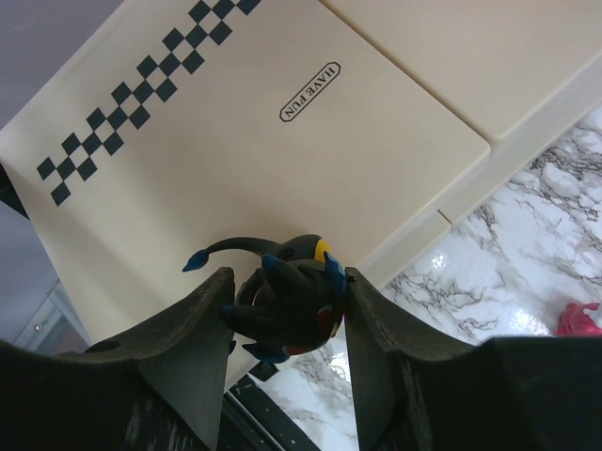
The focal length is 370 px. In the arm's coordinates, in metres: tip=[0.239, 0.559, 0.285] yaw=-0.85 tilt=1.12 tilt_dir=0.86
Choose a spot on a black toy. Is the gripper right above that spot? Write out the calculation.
Black toy: pixel (287, 305)
Where the gripper would land: (288, 276)
Error right in the image ≈ 0.006 m
Error up in the image ≈ -0.012 m
Image right, in the arm's axes = (cos(yaw), sin(yaw)) = (cos(-0.85), sin(-0.85)) = (0.660, -0.751)
Image up, in the arm's axes = (-sin(yaw), cos(yaw)) = (0.751, 0.660)
Move = error right · image right + error up · image up = 0.006 · (0.660, -0.751) + (-0.012) · (0.751, 0.660) = (-0.005, -0.012) m
New position = tip + move = (0.239, 0.559) + (-0.005, -0.012) = (0.234, 0.547) m
Length of the move = √((-0.005)² + (-0.012)²) = 0.013 m
Lined up (within 0.02 m)? 0.013 < 0.02, so yes
